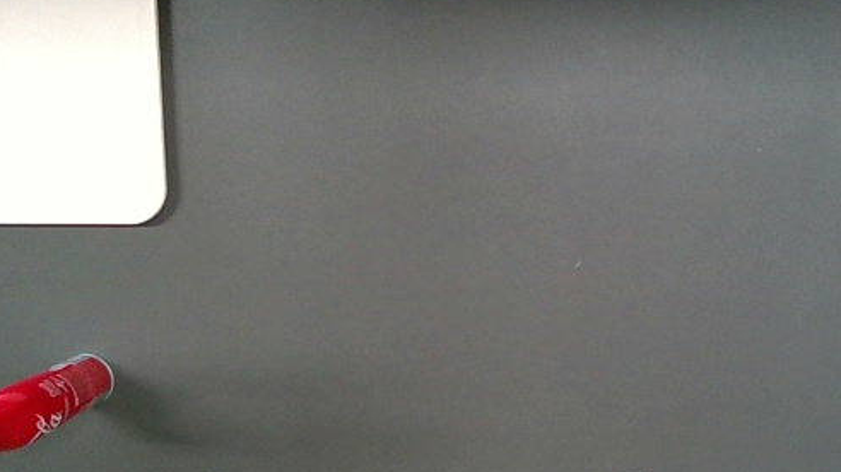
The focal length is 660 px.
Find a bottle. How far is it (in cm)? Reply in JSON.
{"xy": [17, 413], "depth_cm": 53.2}
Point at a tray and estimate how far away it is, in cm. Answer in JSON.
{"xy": [29, 74], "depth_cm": 61.4}
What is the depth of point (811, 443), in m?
0.644
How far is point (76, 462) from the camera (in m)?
0.668
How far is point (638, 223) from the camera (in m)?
0.620
